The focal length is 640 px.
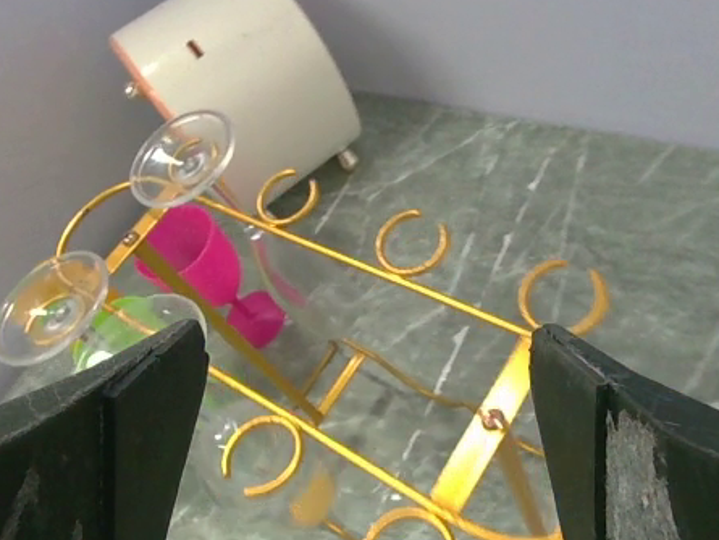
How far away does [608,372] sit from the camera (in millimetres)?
106

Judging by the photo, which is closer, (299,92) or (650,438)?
(650,438)

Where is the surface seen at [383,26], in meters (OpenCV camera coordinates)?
(0.029, -0.286, 0.739)

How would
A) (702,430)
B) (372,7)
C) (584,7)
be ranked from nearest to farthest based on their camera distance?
(702,430) < (584,7) < (372,7)

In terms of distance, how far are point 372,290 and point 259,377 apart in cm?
15.2

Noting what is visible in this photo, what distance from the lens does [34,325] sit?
343 mm

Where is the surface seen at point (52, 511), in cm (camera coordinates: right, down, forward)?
(-3.8, 3.0, 8.1)

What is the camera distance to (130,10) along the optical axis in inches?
32.83

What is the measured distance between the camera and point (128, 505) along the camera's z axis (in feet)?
0.346

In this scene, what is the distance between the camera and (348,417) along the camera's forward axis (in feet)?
2.056

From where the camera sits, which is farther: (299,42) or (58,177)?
(58,177)

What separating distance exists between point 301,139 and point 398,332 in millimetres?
231

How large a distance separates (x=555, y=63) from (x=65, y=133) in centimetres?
59.6

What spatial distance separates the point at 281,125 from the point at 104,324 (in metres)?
0.382

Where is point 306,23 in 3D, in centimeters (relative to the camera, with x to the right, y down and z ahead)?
(-5.3, -24.5, 62.8)

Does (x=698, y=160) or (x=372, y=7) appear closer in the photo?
(x=698, y=160)

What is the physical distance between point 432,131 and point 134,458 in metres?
0.720

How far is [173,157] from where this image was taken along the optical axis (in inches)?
14.79

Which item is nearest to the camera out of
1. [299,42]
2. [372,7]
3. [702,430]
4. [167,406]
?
[702,430]

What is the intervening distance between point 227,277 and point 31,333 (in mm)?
283

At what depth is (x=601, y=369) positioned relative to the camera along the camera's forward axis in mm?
108

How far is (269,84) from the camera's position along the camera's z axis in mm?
634

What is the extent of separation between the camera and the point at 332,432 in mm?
625
